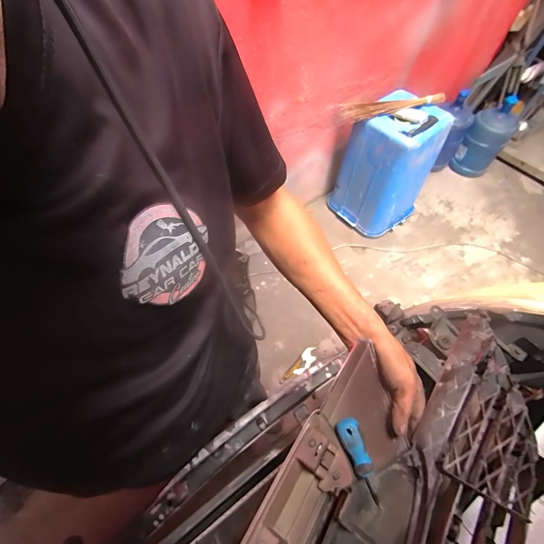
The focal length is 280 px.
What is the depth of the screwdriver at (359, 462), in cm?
34.3
